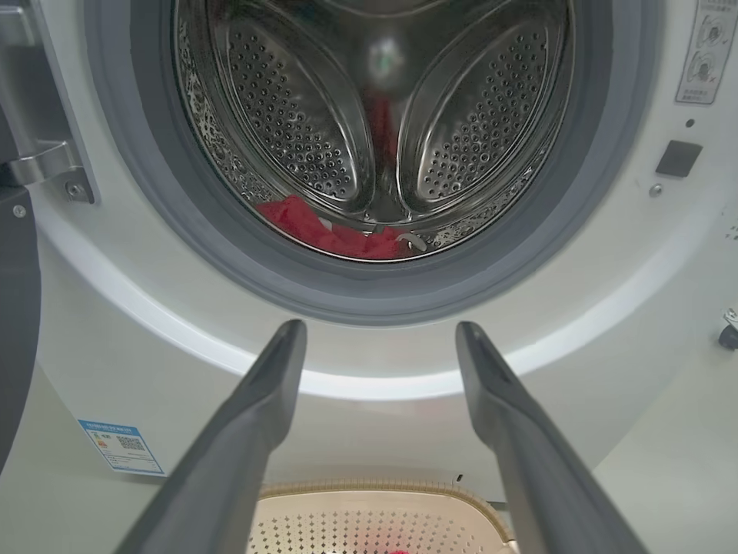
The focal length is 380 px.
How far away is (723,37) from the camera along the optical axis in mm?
181

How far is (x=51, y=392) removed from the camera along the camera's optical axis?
0.420 meters

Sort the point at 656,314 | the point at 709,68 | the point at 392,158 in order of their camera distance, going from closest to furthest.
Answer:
the point at 709,68
the point at 656,314
the point at 392,158

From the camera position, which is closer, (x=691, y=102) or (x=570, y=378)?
(x=691, y=102)

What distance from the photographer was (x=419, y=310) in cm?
31.8

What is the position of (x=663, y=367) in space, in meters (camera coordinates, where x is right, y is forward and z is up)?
(0.256, 0.310, -0.079)

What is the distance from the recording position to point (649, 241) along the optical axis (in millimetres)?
244

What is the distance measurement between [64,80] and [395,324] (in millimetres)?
276

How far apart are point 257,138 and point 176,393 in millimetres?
420

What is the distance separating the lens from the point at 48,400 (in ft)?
1.416

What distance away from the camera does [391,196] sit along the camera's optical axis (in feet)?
2.122

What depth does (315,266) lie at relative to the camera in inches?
11.74

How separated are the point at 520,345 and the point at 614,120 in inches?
6.93

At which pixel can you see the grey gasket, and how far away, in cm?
(150,201), 27.3 cm

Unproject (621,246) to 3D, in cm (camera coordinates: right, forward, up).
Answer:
(17.4, 25.3, 2.1)

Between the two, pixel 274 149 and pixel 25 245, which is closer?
pixel 25 245

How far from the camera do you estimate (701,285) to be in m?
0.259

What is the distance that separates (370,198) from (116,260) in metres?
0.420
